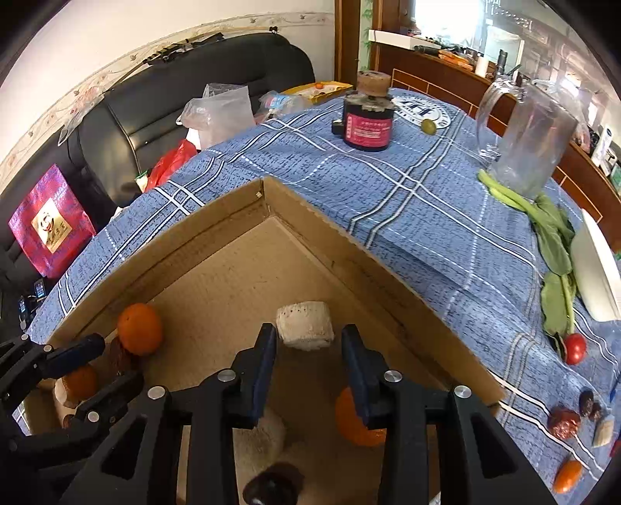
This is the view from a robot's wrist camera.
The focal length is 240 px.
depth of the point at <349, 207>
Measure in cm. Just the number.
17.9
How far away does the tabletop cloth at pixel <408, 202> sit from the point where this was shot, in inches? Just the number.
7.6
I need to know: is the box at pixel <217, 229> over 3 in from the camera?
Yes.
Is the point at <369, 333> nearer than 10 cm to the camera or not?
No.
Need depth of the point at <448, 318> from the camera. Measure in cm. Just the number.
13.8
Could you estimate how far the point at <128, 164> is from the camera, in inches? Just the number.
25.1
